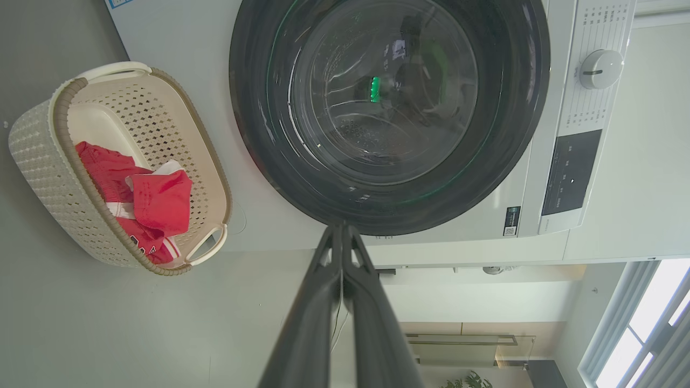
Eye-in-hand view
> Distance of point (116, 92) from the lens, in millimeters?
366 millimeters
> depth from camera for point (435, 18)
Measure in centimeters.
37.6 centimeters
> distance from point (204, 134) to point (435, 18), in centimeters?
39.9 centimeters
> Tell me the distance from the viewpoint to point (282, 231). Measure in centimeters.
55.9 centimeters
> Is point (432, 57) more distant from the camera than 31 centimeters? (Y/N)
Y
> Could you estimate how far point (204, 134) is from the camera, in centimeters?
43.0 centimeters
